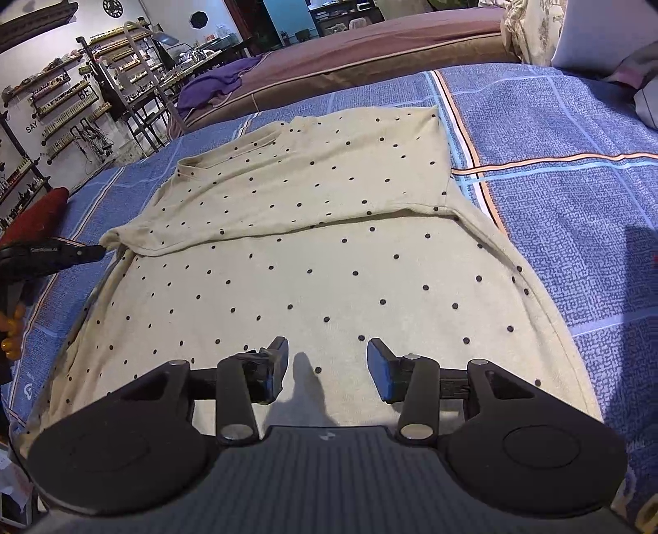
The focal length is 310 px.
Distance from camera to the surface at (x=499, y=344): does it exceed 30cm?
No.

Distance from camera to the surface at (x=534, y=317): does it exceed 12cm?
Yes.

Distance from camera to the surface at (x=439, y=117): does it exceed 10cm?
Yes.

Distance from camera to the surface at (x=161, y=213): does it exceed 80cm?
No.

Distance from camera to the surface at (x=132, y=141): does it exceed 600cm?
No.

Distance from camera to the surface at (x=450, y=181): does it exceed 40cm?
No.

